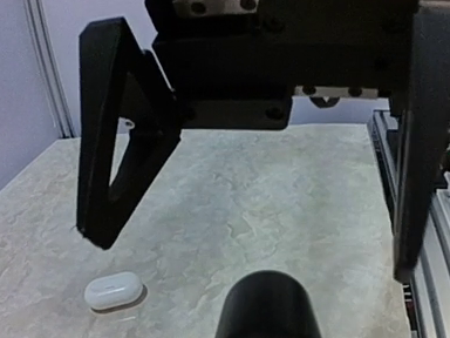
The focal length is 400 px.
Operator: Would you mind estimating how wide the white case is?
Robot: around 3.9cm
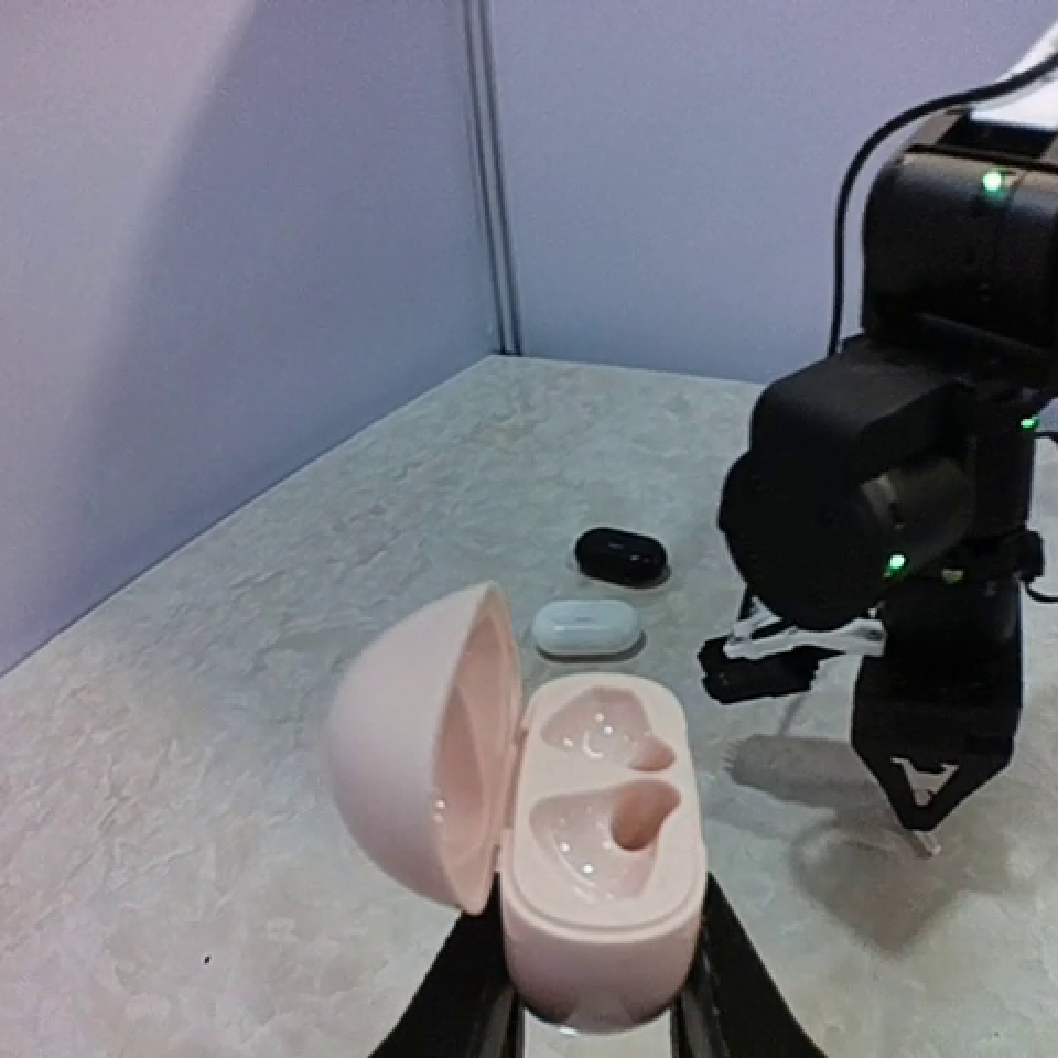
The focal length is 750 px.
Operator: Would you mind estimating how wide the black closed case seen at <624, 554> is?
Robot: around 3.9cm
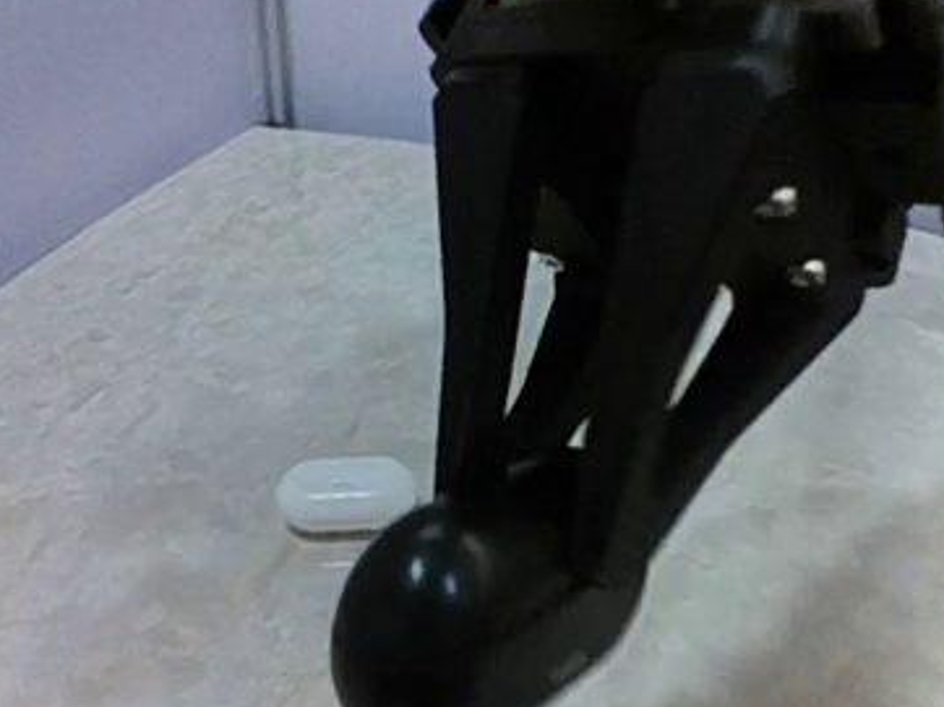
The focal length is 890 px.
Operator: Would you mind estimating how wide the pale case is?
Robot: around 3.9cm
